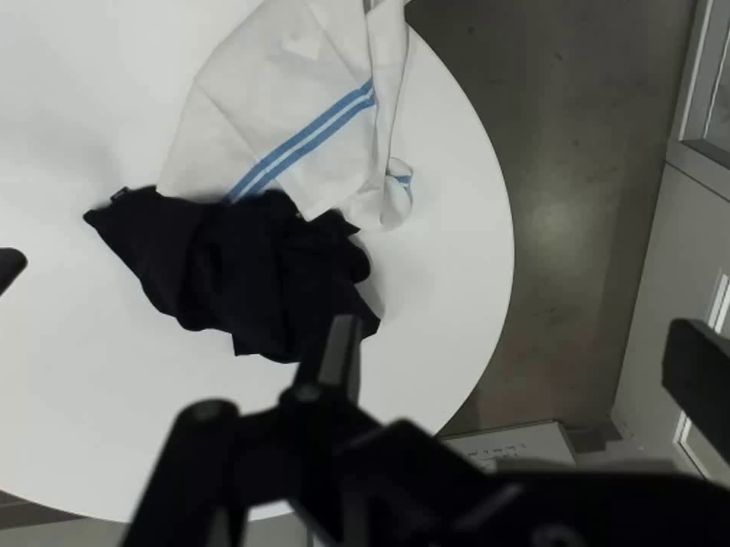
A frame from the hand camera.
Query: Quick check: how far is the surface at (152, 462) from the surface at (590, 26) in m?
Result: 1.18 m or so.
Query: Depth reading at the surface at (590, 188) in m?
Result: About 1.32 m from the camera.
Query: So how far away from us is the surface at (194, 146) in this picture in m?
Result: Around 0.64 m.
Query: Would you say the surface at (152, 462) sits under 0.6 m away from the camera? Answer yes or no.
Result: no
